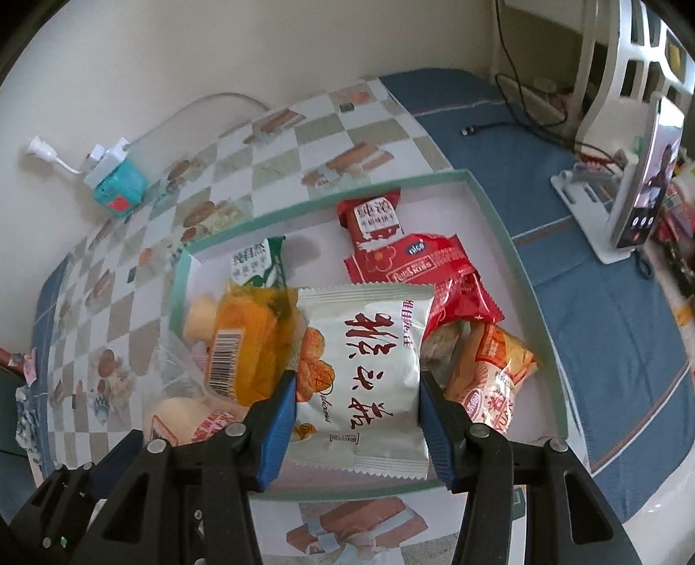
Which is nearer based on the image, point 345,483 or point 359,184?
point 345,483

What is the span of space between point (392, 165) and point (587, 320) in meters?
0.244

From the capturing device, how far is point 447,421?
0.258ft

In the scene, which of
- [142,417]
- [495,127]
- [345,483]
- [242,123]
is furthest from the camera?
[242,123]

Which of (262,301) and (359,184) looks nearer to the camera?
(262,301)

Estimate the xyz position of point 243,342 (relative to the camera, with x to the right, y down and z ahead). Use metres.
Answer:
(-0.062, 0.034, 0.154)

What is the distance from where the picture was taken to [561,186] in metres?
0.222

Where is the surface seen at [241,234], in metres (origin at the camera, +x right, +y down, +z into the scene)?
(-0.103, -0.048, 0.256)

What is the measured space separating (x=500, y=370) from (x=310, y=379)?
104 mm

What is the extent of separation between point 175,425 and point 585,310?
297 mm

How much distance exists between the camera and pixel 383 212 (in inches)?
8.61

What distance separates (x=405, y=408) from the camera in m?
0.103

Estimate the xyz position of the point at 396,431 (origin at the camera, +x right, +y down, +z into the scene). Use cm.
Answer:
(2.0, 6.1, 10.1)

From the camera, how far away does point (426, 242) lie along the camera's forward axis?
155mm

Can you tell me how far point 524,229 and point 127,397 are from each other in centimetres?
45.4

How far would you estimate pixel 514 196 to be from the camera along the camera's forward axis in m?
0.233

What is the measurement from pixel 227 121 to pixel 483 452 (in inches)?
21.43

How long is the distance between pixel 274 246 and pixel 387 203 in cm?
10.2

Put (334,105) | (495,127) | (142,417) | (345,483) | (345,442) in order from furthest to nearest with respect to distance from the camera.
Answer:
(334,105) → (495,127) → (142,417) → (345,483) → (345,442)

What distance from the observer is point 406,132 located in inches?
11.86

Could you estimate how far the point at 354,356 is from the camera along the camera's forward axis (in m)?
0.109

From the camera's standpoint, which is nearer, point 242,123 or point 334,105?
point 334,105

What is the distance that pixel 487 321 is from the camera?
152mm
